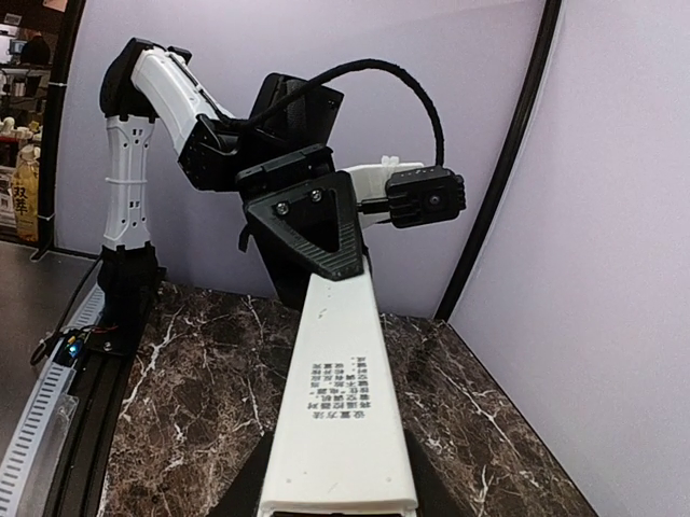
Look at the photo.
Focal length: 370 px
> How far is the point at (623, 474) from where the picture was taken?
40.8 centimeters.
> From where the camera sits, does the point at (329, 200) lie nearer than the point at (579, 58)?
Yes.
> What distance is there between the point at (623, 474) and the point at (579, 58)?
84.6 centimeters.
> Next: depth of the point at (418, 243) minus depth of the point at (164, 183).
22.6 centimeters.
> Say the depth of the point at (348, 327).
12.3 centimeters.
